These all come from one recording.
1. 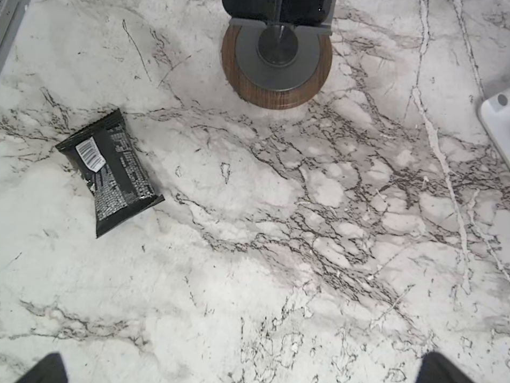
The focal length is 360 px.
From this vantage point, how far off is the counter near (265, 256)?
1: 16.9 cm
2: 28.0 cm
2
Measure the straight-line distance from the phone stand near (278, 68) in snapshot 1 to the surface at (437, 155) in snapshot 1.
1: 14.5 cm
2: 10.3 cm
1
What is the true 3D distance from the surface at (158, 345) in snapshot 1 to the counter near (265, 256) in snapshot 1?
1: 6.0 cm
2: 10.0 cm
2
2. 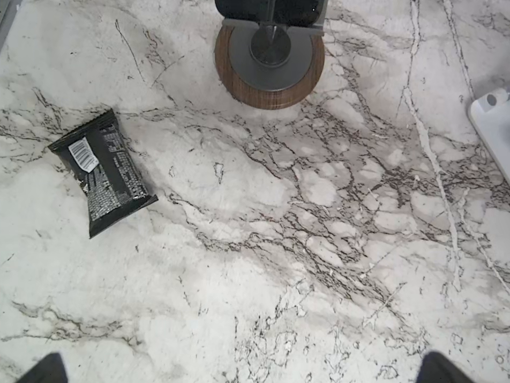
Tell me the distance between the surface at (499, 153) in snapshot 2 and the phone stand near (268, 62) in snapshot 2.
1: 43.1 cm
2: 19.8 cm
2
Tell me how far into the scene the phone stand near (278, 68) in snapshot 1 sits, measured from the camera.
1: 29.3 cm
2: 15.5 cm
1
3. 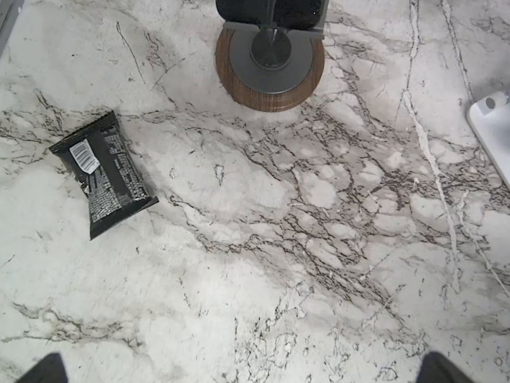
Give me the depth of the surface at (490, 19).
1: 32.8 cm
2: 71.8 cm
1
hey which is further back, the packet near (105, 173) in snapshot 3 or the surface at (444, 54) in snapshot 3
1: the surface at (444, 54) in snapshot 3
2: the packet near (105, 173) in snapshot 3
1
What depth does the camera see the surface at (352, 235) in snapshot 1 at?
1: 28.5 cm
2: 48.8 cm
1
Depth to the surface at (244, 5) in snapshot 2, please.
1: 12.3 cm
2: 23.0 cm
2
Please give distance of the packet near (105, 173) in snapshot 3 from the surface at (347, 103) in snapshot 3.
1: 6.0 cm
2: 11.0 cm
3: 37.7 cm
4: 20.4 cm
4
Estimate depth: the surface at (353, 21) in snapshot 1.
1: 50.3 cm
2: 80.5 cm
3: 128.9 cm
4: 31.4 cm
4
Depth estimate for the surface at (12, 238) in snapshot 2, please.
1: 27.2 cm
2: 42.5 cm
1
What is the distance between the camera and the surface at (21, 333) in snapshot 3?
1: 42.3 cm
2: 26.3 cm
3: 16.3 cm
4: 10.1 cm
2
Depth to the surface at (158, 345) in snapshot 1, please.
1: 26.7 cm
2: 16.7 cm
1
